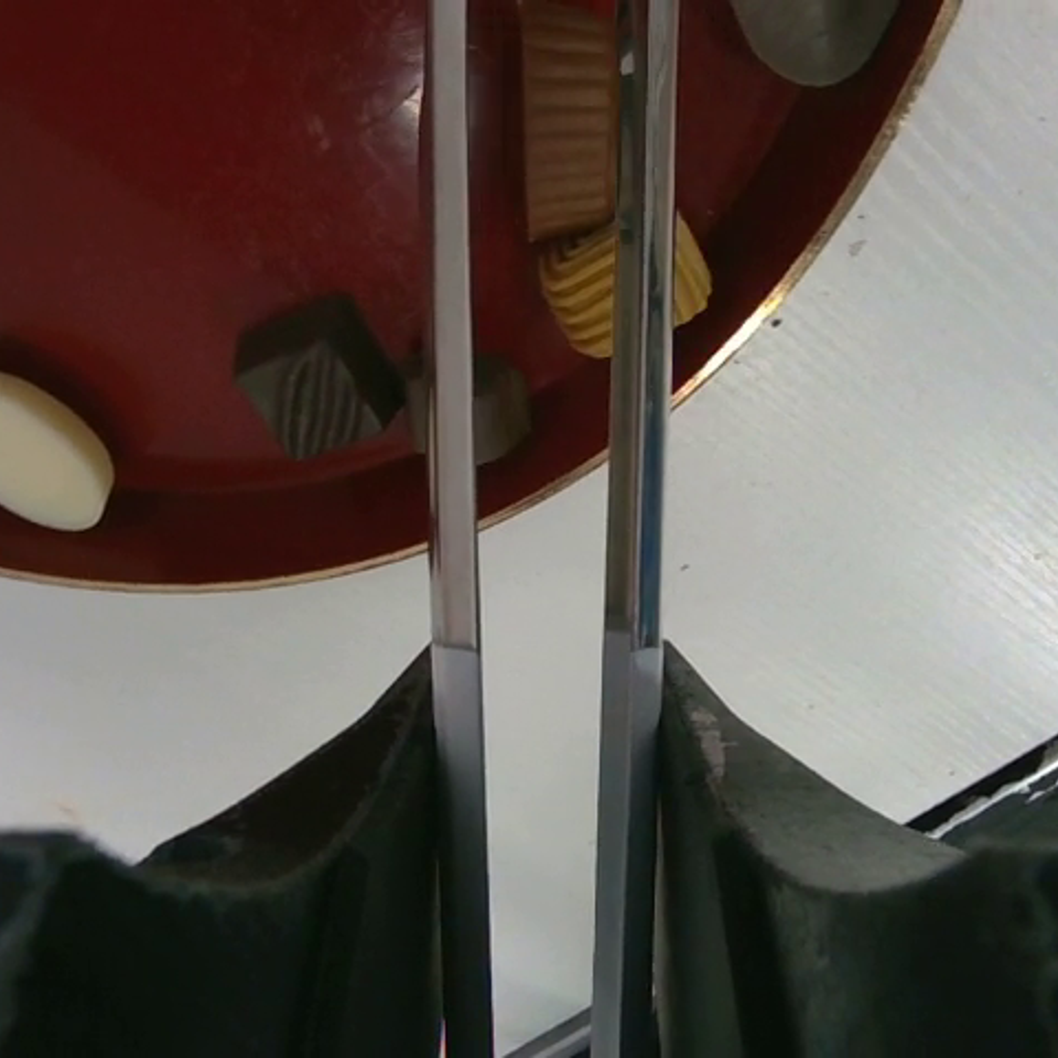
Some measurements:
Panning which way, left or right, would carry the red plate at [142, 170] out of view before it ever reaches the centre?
right

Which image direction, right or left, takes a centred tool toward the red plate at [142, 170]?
left

